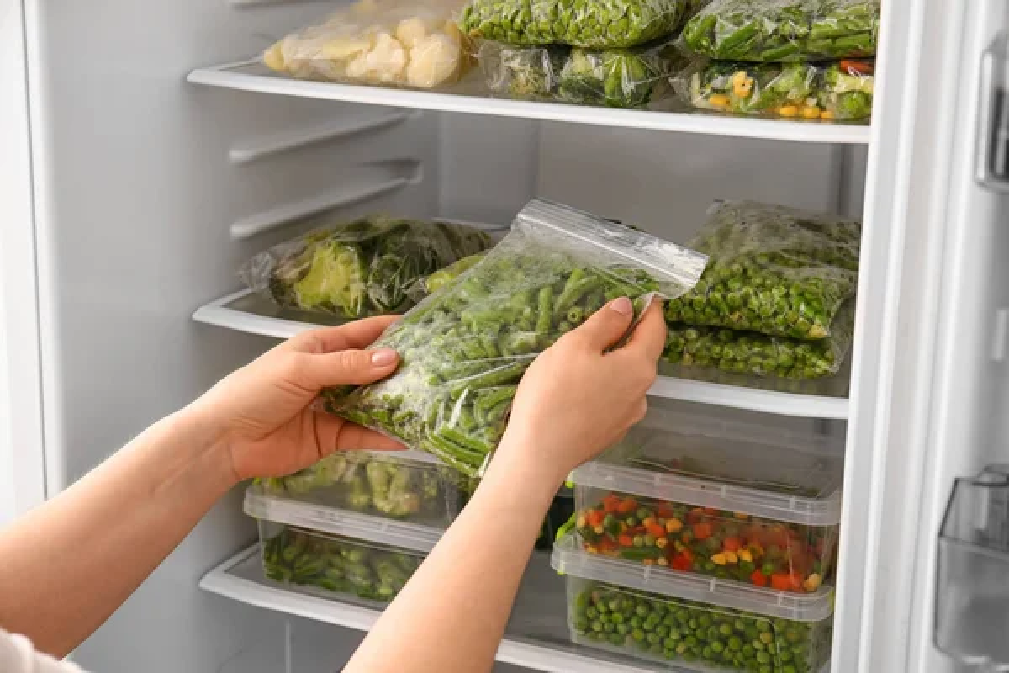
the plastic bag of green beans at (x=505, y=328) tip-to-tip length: 0.20 metres
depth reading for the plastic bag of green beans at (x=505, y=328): 1.25 metres
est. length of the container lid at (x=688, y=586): 0.19 metres
